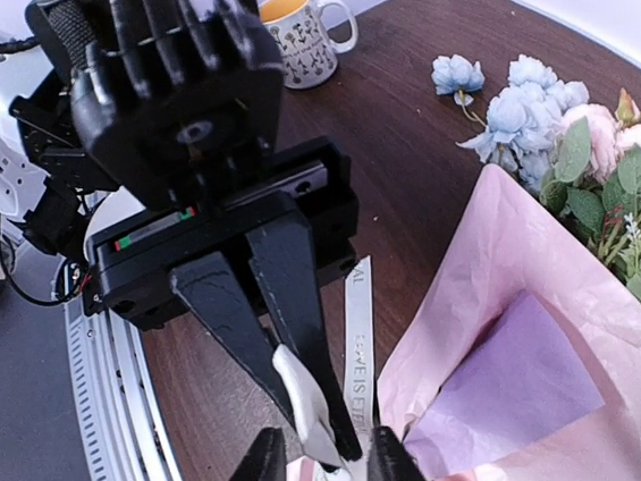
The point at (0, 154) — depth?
29.4cm

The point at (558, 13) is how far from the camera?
44.6cm

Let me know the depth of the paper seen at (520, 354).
19.8cm

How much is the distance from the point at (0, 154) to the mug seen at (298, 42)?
37.3cm

